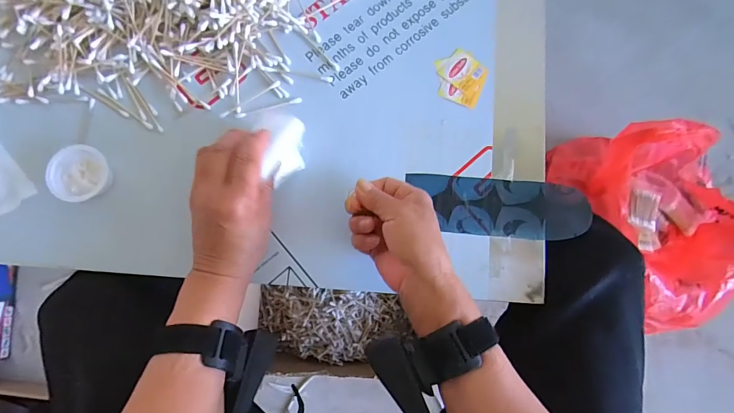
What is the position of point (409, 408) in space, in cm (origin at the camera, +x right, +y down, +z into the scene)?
(3.2, 15.5, 29.8)

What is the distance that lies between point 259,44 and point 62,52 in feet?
0.66

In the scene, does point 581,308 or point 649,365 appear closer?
point 581,308

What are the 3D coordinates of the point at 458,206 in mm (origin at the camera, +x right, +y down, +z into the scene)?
(95, 0, 405)

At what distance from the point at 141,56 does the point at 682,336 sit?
43.54 inches

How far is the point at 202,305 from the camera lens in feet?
1.02

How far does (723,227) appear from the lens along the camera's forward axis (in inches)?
30.87

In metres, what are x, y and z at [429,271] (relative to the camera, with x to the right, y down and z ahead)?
(0.048, 0.051, 0.302)

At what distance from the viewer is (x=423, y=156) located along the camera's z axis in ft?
1.35

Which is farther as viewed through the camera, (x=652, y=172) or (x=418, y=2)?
(x=652, y=172)

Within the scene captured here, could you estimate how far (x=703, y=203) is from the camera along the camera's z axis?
732 mm

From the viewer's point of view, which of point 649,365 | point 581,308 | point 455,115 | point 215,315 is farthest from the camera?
point 649,365

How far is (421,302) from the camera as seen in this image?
30.6cm

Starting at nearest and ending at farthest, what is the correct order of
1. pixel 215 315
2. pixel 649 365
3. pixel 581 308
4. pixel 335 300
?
pixel 215 315 → pixel 581 308 → pixel 335 300 → pixel 649 365

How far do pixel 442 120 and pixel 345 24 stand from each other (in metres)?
0.15

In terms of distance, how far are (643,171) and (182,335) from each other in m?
0.82

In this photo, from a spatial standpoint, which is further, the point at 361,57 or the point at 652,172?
the point at 652,172

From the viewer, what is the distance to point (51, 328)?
1.181 feet

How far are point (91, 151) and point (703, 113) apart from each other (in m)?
1.24

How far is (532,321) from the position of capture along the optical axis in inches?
16.03

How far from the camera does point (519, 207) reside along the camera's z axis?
0.41 meters

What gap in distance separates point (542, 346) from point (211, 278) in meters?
0.33

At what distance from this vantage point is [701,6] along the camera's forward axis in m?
0.95
